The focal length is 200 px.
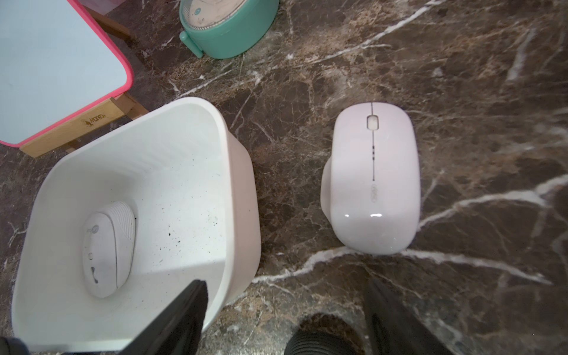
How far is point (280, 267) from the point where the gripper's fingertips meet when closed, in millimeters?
80

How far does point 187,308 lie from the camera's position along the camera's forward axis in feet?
0.258

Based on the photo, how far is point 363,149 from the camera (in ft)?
0.460

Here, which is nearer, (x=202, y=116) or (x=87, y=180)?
(x=202, y=116)

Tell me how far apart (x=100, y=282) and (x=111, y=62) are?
0.223 metres

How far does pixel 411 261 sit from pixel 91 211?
1.134 ft

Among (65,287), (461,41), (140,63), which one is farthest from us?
(140,63)

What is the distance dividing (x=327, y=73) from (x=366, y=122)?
79mm

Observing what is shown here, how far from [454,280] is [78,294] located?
0.352 meters

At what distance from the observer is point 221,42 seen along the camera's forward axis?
0.235 meters

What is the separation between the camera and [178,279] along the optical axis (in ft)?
0.660

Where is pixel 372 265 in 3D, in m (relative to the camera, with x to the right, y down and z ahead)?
(0.068, 0.061, 0.149)

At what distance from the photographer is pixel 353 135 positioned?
14.8 cm

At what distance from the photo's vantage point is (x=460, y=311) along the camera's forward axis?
126 mm

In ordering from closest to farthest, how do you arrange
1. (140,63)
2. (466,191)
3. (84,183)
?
(466,191) → (84,183) → (140,63)

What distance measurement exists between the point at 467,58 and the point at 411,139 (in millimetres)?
87

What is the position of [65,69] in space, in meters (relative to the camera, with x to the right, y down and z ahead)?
(-0.236, -0.111, 0.217)

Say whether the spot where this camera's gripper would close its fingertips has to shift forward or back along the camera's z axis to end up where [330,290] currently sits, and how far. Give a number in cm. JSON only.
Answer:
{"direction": "forward", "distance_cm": 6.0}

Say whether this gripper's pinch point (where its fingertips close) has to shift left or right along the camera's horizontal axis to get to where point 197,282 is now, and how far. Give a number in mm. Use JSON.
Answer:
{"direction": "left", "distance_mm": 39}

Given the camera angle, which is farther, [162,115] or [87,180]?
[87,180]

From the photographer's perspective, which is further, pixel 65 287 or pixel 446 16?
pixel 65 287

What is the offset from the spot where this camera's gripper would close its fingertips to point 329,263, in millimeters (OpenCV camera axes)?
(38, 13, 64)

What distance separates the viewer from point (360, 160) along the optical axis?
139 millimetres

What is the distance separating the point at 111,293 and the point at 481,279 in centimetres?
33.2

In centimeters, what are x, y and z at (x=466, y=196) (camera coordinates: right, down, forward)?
(12.9, 1.2, 13.9)

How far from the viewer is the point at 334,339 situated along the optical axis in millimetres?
137

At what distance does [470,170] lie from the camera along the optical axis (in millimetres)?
141
